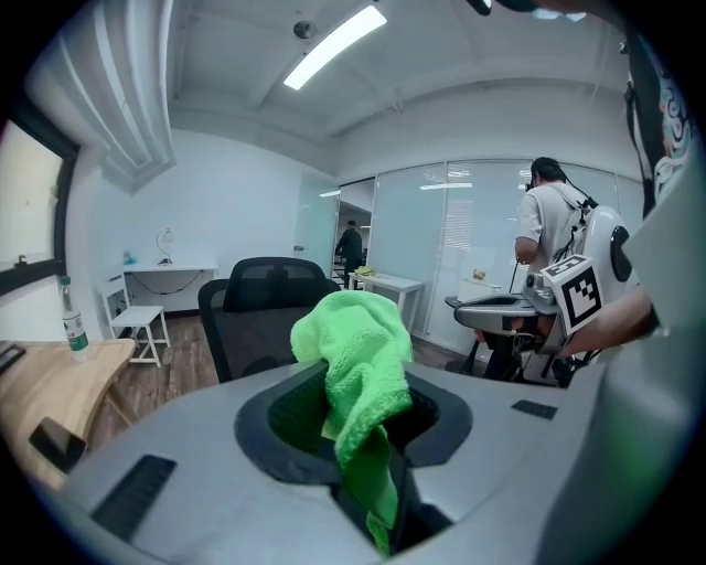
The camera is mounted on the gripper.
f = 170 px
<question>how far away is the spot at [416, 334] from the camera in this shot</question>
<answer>2.38 m</answer>
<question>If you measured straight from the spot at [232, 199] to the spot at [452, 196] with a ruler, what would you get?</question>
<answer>3.11 m</answer>
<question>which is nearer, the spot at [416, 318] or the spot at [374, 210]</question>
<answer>The spot at [416, 318]</answer>
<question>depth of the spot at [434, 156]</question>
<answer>1.99 m</answer>
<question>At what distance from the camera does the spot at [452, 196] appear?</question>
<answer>1.95 m</answer>
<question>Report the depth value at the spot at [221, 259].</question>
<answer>2.02 m</answer>
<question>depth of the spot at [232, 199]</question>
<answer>1.97 m</answer>
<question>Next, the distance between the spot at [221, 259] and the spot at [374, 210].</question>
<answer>2.57 m</answer>
